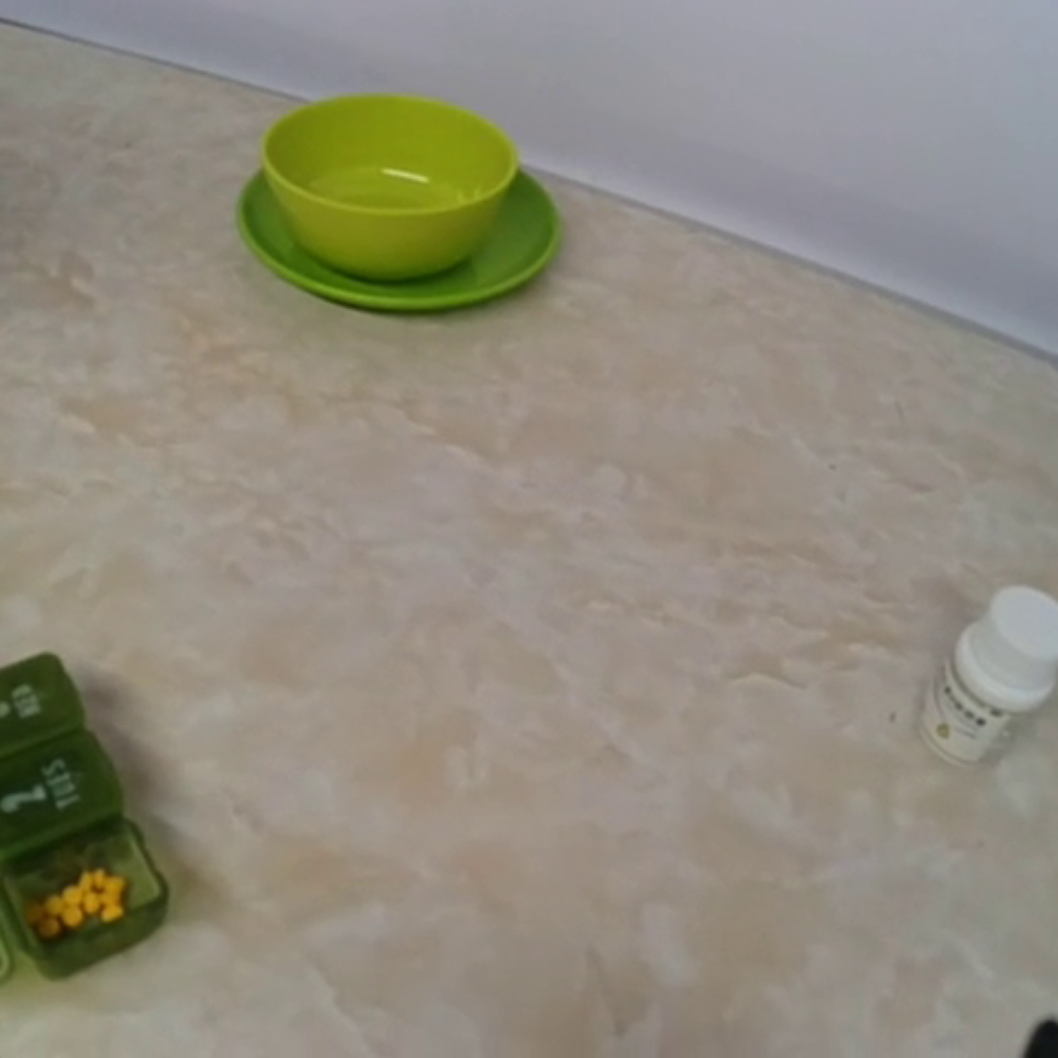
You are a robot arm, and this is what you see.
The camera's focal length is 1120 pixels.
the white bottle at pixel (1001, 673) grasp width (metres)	0.031
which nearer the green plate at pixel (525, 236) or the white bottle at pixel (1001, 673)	white bottle
